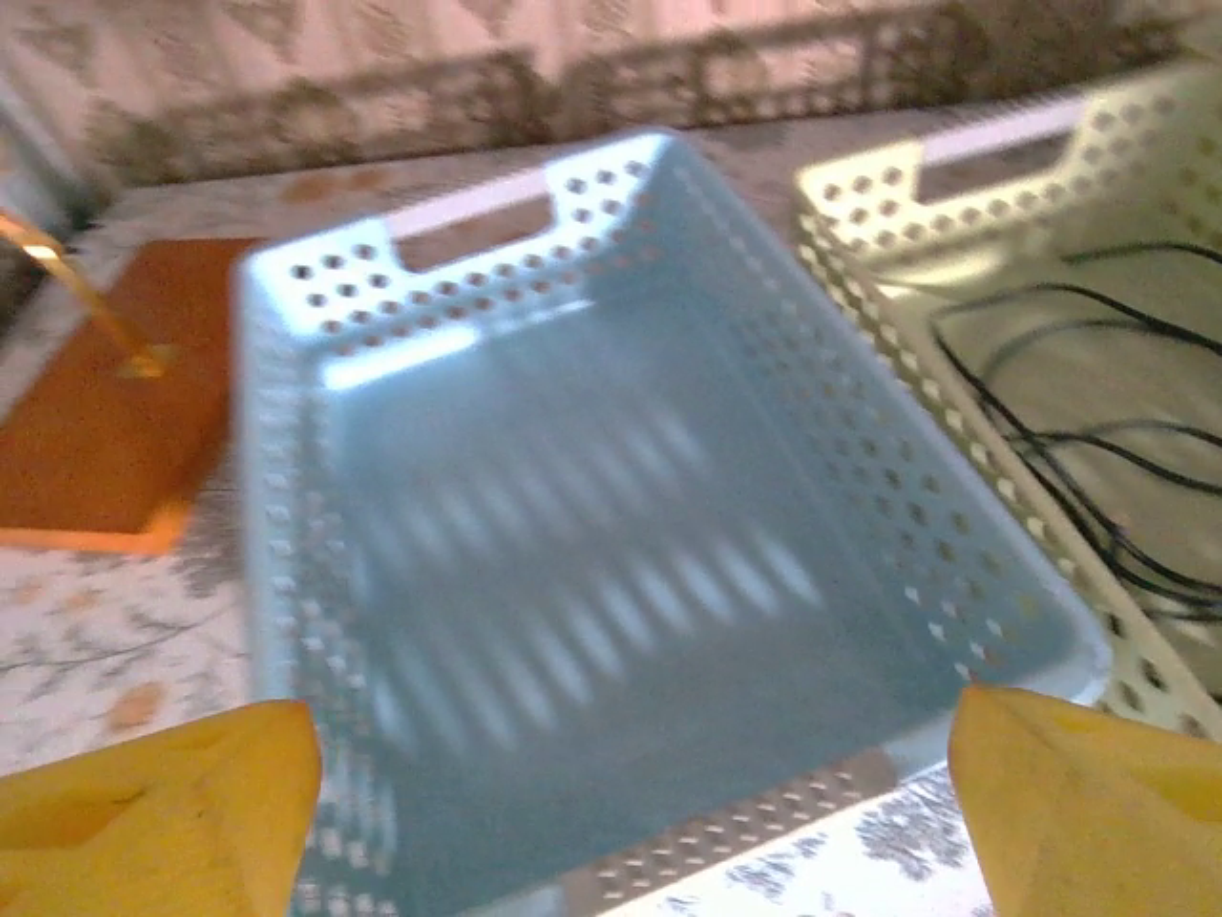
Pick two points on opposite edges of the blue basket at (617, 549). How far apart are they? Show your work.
Actual size ≈ 20.8 cm
Edges: (254, 629), (931, 419)
Size in pixels = √((931 − 254)² + (629 − 419)²) = 709 px
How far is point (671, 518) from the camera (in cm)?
31.0
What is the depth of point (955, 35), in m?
0.466
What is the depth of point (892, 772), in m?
0.166
